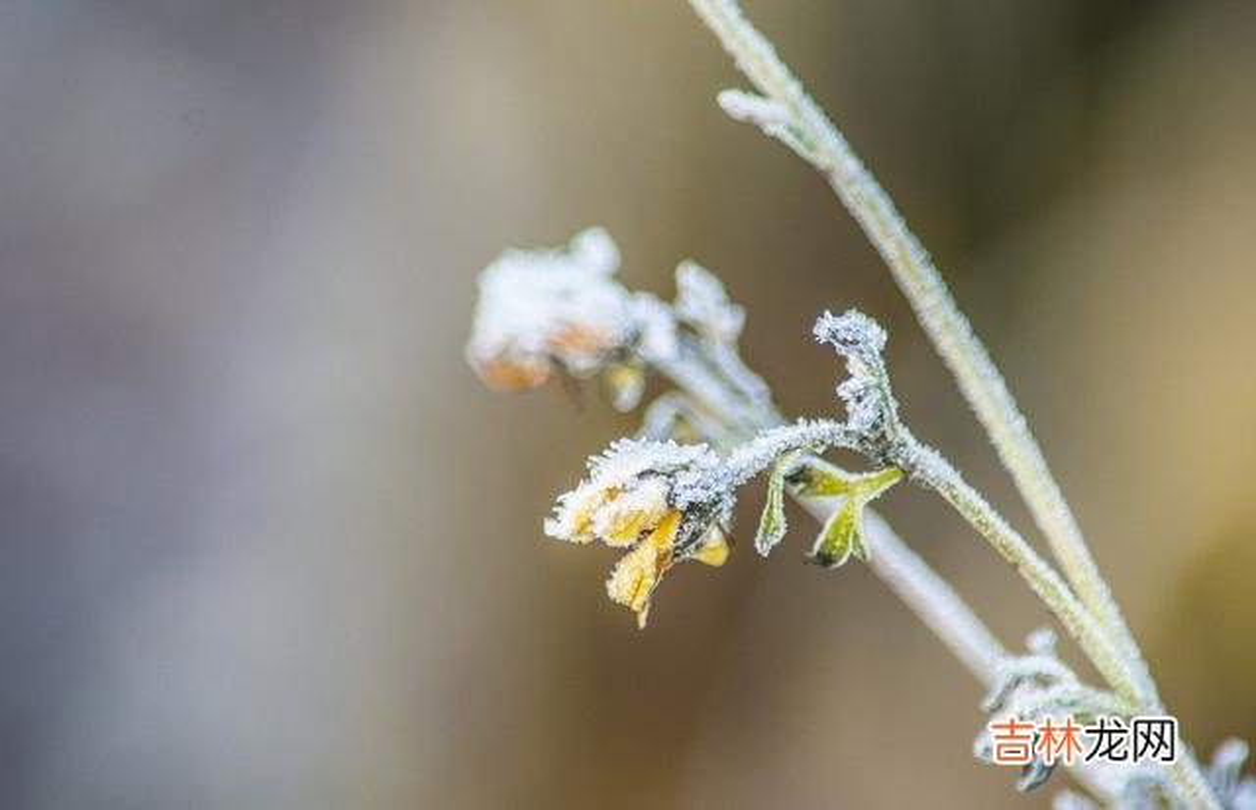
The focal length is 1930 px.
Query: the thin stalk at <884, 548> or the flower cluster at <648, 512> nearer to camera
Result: flower cluster
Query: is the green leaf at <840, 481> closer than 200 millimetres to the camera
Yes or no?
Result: Yes
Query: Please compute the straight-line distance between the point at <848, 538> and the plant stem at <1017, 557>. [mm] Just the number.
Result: 14
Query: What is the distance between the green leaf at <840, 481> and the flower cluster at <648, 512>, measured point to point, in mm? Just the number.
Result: 17
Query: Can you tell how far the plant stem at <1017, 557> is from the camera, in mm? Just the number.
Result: 150
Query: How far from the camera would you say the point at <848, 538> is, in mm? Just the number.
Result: 155
